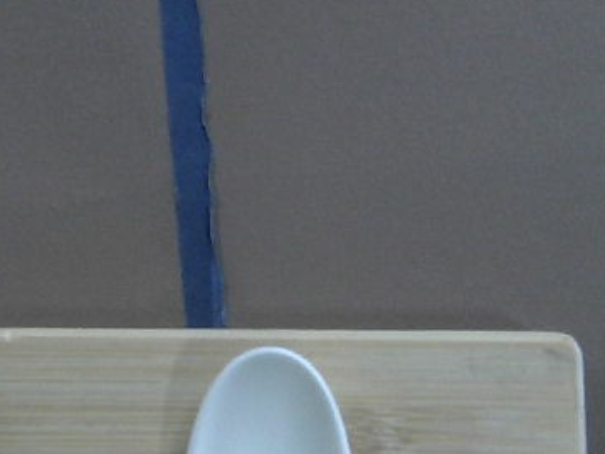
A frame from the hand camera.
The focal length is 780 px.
Work out how far pixel (220,42) is from the camera's viewpoint.
(1) 19 cm
(2) 34 cm
-> 1
Work out how far pixel (439,254) is from the camera's viewpoint.
(1) 18 cm
(2) 9 cm
-> 1
Work out how far pixel (484,128) is from the camera's viewpoint.
(1) 35 cm
(2) 63 cm
(3) 19 cm
(4) 116 cm
-> 3
Work out how far pixel (101,290) is from the camera's viewpoint.
(1) 53 cm
(2) 31 cm
(3) 17 cm
(4) 93 cm
-> 3
Work out how far pixel (437,222) is from the camera's viewpoint.
(1) 18 cm
(2) 38 cm
(3) 80 cm
-> 1
Work out how far pixel (390,204) is from the camera's viewpoint.
(1) 30 cm
(2) 18 cm
(3) 12 cm
-> 2
Estimate how far pixel (220,42) lies from pixel (101,290) in the physical scene.
(1) 11 cm
(2) 6 cm
(3) 19 cm
-> 2
Pixel (63,409) is less than 36 cm from camera, true?
(1) Yes
(2) No
-> 1
